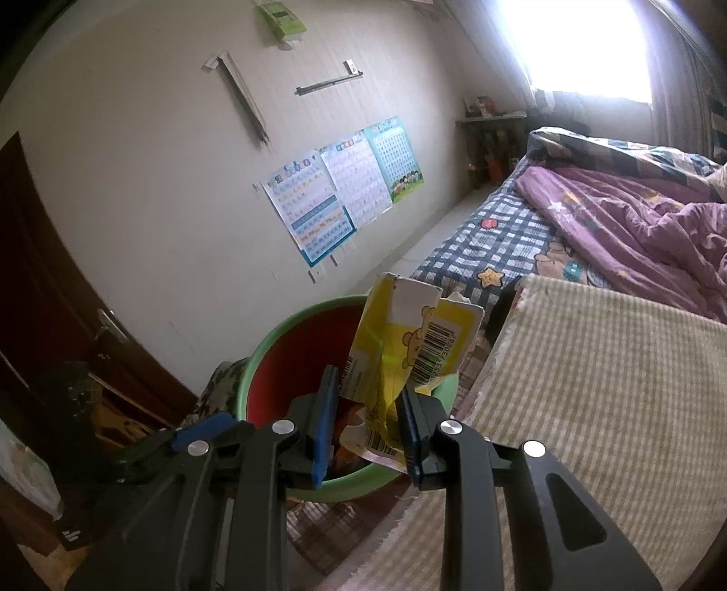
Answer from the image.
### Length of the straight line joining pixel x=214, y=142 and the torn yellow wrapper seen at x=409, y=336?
141.6 centimetres.

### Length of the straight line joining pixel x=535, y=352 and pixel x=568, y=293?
10.5 centimetres.

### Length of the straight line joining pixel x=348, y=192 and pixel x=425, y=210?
76.5 centimetres.

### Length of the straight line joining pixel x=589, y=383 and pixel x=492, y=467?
23.6 centimetres.

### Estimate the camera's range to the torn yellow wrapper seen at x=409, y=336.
9.8 centimetres.

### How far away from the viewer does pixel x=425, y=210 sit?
209.9 centimetres.

